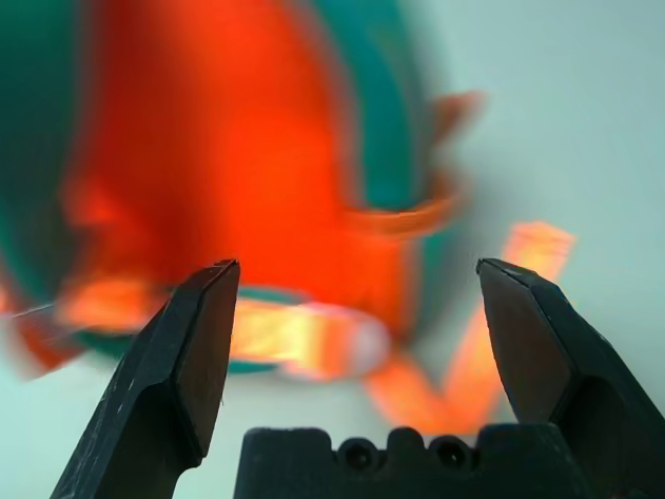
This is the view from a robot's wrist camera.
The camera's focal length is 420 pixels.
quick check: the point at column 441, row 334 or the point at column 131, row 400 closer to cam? The point at column 131, row 400
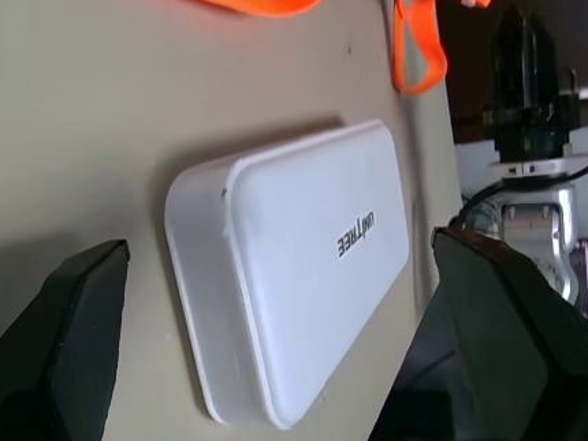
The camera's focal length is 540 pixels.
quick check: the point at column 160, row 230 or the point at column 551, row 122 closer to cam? The point at column 160, row 230
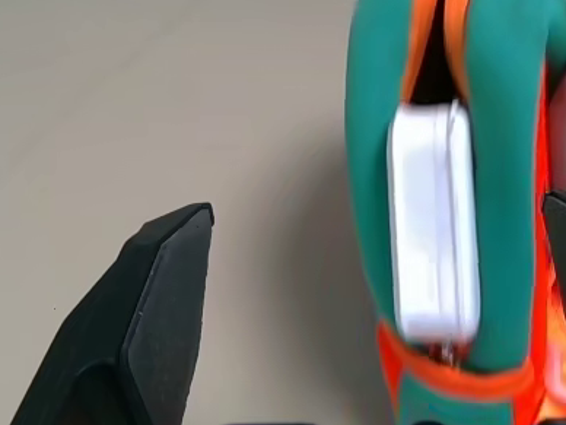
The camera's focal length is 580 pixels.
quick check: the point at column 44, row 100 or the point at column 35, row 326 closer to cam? The point at column 35, row 326
